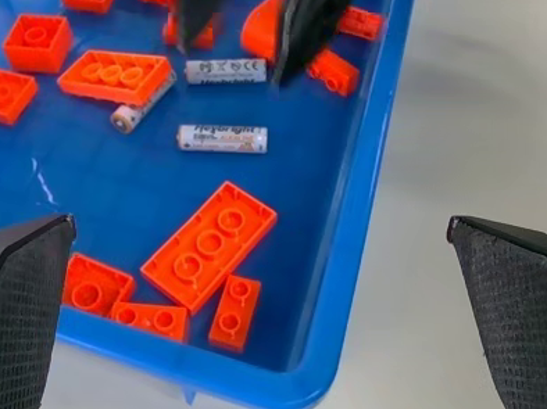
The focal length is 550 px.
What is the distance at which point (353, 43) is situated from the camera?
0.322m

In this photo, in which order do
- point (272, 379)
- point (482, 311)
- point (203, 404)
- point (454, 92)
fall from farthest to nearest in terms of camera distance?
point (454, 92), point (203, 404), point (272, 379), point (482, 311)

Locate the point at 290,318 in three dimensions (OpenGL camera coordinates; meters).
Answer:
(0.006, -0.047, -0.228)

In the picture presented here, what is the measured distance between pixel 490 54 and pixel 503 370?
0.294 meters

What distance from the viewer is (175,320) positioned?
20.3 centimetres

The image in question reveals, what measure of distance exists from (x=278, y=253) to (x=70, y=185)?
106 millimetres

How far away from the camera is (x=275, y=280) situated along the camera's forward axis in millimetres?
236

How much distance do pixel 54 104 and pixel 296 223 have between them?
0.146 m

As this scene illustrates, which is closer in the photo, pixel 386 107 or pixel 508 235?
pixel 508 235

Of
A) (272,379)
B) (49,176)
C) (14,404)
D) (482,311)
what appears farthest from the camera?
(49,176)

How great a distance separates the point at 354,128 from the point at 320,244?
0.063 m

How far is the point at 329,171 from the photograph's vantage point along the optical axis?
27.2 centimetres

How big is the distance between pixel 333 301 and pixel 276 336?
5.4 cm

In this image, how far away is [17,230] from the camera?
81mm

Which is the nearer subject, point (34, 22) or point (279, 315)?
point (279, 315)

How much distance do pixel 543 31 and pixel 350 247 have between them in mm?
253

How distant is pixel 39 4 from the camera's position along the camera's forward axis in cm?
30.9

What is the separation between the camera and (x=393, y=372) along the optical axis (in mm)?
222

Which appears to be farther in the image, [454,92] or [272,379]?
[454,92]

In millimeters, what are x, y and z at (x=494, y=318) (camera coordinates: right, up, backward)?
(34, -18, -88)

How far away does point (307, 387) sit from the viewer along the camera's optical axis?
162mm

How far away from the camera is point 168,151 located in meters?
0.273

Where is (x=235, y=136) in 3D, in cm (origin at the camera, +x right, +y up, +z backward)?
(-1.9, 3.3, -26.7)
